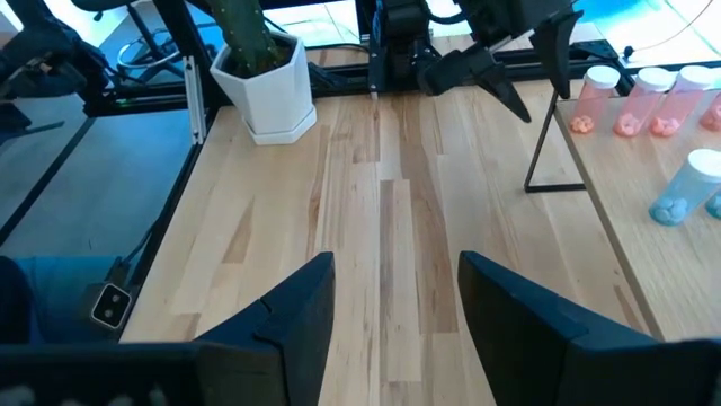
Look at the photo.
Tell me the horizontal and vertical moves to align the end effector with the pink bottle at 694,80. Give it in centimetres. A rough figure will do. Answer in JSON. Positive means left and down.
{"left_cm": -26, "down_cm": -4}
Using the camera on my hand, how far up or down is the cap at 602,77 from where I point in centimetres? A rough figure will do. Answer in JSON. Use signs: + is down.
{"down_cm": -5}
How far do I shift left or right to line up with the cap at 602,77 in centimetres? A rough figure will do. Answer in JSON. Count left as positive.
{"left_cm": -20}
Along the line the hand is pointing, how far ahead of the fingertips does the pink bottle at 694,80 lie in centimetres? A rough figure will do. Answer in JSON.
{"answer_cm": 23}
